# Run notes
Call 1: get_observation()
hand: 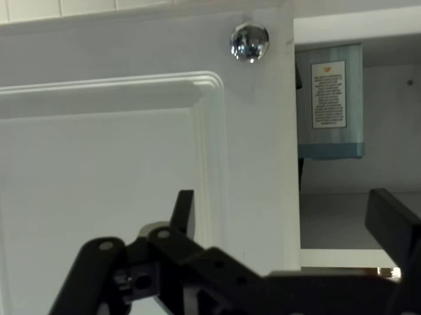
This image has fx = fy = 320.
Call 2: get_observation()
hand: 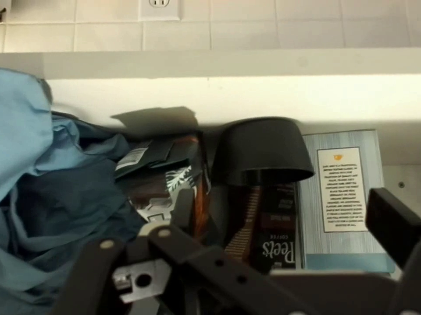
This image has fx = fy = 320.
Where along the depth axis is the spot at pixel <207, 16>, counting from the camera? Approximately 54 cm
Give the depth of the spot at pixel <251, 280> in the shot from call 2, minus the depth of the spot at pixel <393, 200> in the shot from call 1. -5 cm
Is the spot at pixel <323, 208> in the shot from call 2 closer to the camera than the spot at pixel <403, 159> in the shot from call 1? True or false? True
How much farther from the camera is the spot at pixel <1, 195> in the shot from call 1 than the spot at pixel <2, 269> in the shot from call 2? 6 cm
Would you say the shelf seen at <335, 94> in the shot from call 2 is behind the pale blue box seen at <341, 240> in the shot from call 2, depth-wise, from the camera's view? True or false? False
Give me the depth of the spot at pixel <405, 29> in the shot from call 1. Approximately 32 cm
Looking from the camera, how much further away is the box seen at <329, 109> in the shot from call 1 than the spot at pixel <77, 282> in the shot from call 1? Approximately 29 cm
